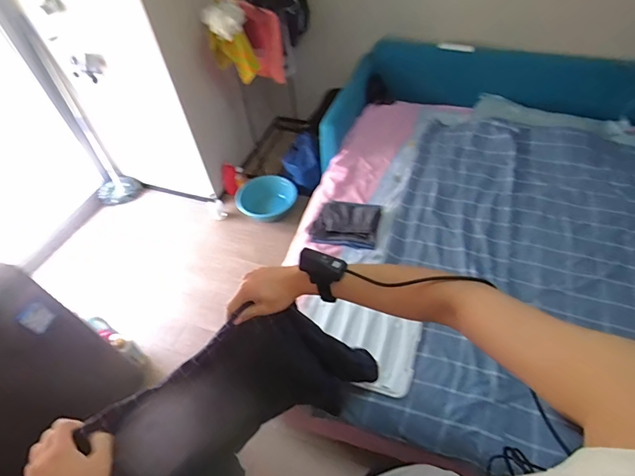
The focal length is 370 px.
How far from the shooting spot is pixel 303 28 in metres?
2.038

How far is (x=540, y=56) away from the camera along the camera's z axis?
1.554m

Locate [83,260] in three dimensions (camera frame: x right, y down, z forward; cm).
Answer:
(-145.4, 14.2, 228.8)

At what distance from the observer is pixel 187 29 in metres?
1.875

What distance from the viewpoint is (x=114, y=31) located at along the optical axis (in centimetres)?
165.3

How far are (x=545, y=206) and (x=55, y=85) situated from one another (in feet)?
8.061

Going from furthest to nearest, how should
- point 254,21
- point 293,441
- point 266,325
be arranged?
point 254,21
point 293,441
point 266,325

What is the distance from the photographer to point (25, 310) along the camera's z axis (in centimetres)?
104.2

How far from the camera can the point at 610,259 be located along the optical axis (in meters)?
1.318

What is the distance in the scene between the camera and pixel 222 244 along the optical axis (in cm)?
214.9

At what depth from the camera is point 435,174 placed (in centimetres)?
167.9

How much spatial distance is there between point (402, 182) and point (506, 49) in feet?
2.429

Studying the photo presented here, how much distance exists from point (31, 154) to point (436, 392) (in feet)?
7.674

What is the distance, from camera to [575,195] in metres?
1.495

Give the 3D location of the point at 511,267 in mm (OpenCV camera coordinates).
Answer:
(721, 109, 1368)

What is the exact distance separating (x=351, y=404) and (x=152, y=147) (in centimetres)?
181.9

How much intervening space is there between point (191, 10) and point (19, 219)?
1.475 m

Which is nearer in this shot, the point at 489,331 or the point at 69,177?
the point at 489,331

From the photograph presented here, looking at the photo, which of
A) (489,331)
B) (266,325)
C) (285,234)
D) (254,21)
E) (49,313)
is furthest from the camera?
(285,234)

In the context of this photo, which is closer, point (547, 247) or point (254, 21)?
point (547, 247)

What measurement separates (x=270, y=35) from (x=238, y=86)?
35.8cm

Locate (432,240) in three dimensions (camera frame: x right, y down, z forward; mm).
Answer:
(473, 9, 1513)

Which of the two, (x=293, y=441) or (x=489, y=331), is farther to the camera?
(x=293, y=441)
